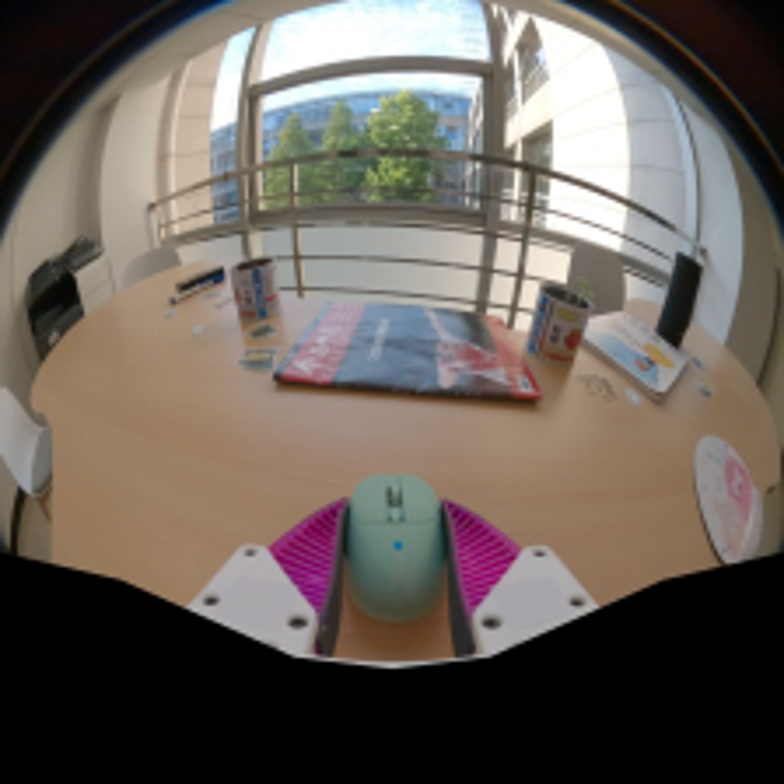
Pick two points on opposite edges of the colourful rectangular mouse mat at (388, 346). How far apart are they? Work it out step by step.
Real size ~ 26.6 cm
Endpoints: (298, 340), (514, 356)
Size in pixels = sqrt((514 - 298)**2 + (356 - 340)**2) = 217 px
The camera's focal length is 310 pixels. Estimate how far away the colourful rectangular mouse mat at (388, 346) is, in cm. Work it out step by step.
Distance = focal length * real size / size in pixels = 310 * 26.6 / 217 = 38.0 cm
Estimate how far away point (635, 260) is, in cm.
132.1
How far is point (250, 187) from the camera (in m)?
1.480
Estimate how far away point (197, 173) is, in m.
1.434
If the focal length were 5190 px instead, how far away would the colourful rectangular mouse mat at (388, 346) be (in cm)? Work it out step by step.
Distance = focal length * real size / size in pixels = 5190 * 26.6 / 217 = 636.2 cm
